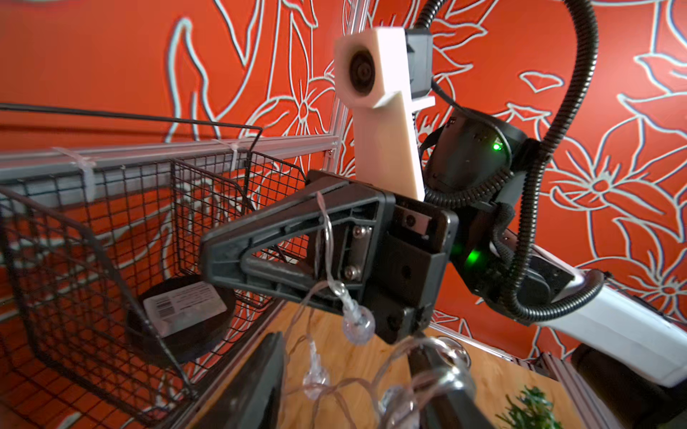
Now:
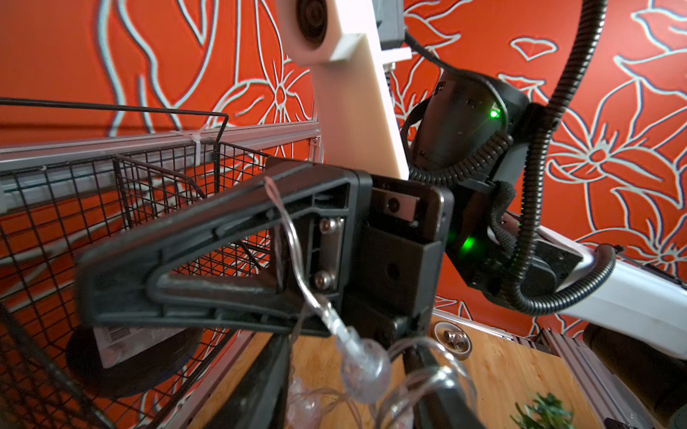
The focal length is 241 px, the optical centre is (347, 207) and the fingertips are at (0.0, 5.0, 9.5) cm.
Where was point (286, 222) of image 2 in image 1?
[327, 226]
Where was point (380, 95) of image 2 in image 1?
[407, 134]
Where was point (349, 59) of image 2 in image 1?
[386, 106]
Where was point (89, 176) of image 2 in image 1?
[152, 175]
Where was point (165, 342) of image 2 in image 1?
[204, 322]
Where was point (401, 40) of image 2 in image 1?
[427, 90]
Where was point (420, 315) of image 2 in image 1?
[424, 308]
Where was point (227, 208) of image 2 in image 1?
[293, 212]
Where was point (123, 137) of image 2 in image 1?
[176, 143]
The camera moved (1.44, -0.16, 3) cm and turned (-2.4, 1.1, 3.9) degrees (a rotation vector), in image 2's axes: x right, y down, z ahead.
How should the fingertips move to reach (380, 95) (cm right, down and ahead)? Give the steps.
Match in image 1: (407, 134)
Lens distortion: small
Without the rotation = (407, 134) rotated by (2.4, -1.1, -3.9) degrees = (397, 119)
Parallax in y = 119 - 95 = 24 px
Pixels from centre = 119 - 207 = -88 px
Depth = (focal length * move down - pixels from centre * move ahead) / parallax = (241 * (-0.16) - (-88) * 3) / 24 = (-38.56 - (-264)) / 24 = 225.44 / 24 = 9.4 cm
Right of the camera ~ 1.3 cm
Down from the camera ~ -4.1 cm
From the fingertips = (right, down, depth) - fingertips = (1.3, -4.1, 9.4) - (0.0, 5.0, 9.5) = (1.3, -9.1, -0.1) cm
Between the fingers? no
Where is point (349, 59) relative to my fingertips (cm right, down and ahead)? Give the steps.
Match in image 1: (386, 106)
Lens distortion: small
Without the rotation = (386, 106) rotated by (2.4, -1.1, -3.9) degrees = (375, 92)
Parallax in y = 92 - 59 = 33 px
Pixels from centre = 92 - 207 = -115 px
Depth = (focal length * move down - pixels from centre * move ahead) / parallax = (241 * (-0.16) - (-115) * 3) / 33 = (-38.56 - (-345)) / 33 = 306.44 / 33 = 9.3 cm
Right of the camera ~ 0.1 cm
Down from the camera ~ -5.4 cm
From the fingertips = (right, down, depth) - fingertips = (0.1, -5.4, 9.3) - (0.0, 5.0, 9.5) = (0.1, -10.4, -0.2) cm
Between the fingers? no
